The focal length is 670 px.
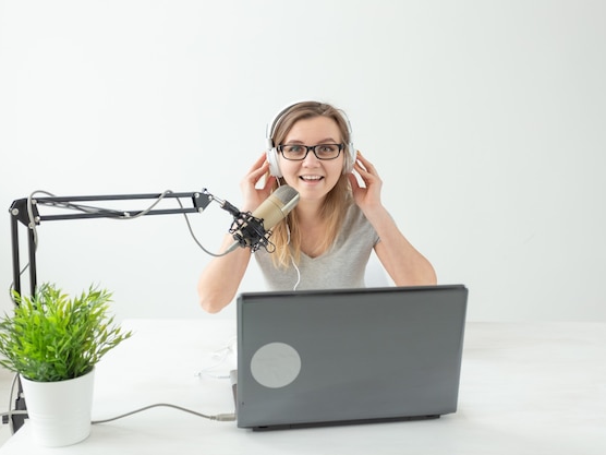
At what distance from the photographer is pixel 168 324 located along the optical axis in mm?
1738

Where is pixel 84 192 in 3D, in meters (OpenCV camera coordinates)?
(-0.99, -0.16, 3.01)

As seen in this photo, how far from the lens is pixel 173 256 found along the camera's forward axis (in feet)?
10.0

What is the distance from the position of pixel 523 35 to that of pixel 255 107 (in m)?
1.21

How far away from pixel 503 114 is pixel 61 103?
6.39ft

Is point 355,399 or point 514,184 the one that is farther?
point 514,184

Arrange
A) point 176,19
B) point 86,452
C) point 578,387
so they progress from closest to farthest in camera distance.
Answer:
point 86,452 → point 578,387 → point 176,19

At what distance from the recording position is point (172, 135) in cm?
296

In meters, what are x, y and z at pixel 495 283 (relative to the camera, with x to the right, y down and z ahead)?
(0.89, 0.26, 3.09)

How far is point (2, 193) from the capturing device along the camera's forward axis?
3001 millimetres

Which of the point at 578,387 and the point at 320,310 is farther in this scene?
the point at 578,387

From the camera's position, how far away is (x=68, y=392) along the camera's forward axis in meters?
1.08

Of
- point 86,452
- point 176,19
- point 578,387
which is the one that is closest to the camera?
point 86,452

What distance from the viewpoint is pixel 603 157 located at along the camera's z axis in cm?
299

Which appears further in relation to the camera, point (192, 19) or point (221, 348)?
point (192, 19)

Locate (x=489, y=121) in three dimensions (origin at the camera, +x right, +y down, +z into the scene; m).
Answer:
(0.83, -0.47, 2.95)

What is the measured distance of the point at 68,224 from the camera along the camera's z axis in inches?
120

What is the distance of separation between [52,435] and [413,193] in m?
2.18

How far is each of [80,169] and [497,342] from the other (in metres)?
2.06

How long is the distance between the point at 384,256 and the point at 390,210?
1110 mm

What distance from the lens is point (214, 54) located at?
9.53ft

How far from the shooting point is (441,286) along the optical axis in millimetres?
1149

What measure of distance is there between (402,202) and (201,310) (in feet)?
3.47
